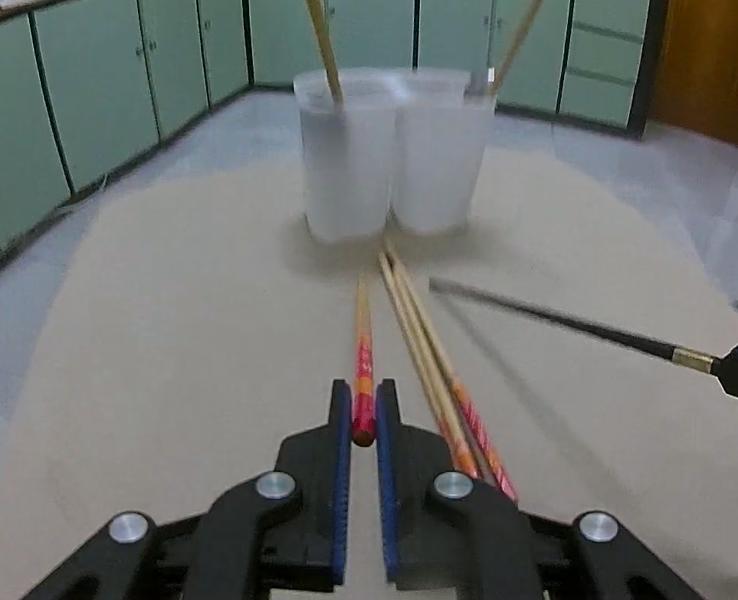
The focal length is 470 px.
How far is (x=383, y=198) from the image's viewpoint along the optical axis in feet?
1.213

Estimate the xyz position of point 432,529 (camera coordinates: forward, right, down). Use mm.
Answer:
(73, 11, 39)

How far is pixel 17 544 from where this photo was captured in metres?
0.174

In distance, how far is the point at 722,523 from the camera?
18.5 centimetres

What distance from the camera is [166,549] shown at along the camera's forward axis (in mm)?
66

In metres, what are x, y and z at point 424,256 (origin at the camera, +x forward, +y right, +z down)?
(0.370, 0.044, -0.034)

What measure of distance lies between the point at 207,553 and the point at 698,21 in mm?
3072

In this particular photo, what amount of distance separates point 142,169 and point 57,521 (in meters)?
1.775

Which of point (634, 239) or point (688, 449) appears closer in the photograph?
point (688, 449)

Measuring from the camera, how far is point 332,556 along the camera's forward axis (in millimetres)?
67

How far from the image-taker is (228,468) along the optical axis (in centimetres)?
22.8

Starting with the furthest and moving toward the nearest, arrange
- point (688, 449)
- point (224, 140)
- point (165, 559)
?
point (224, 140)
point (688, 449)
point (165, 559)

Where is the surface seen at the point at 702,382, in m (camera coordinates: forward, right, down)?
(0.264, 0.231, 0.060)

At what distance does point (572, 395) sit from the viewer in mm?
264

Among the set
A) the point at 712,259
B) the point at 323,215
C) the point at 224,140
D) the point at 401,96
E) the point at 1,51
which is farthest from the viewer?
the point at 224,140

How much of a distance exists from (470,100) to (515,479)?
255mm

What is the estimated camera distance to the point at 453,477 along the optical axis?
0.264ft

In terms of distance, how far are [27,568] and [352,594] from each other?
16.9cm

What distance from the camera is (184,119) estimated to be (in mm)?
1905

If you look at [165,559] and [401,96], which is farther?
[401,96]

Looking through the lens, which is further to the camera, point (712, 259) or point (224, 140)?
point (224, 140)

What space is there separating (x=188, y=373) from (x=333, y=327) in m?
0.099

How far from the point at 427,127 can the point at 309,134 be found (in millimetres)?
85
